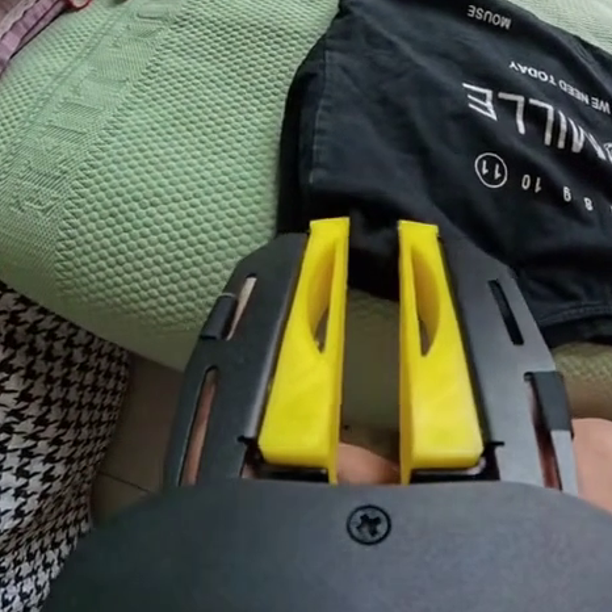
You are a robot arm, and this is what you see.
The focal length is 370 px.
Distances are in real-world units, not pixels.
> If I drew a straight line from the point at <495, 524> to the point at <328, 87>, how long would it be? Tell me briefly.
Just about 246 mm.
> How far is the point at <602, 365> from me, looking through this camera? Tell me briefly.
About 222 mm.
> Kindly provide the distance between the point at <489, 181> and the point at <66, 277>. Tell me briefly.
The distance is about 312 mm.
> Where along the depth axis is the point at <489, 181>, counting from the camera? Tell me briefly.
That's 227 mm.
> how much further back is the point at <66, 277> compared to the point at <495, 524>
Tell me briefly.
I'd say 193 mm.
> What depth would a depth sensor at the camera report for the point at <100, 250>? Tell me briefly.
Close to 234 mm.
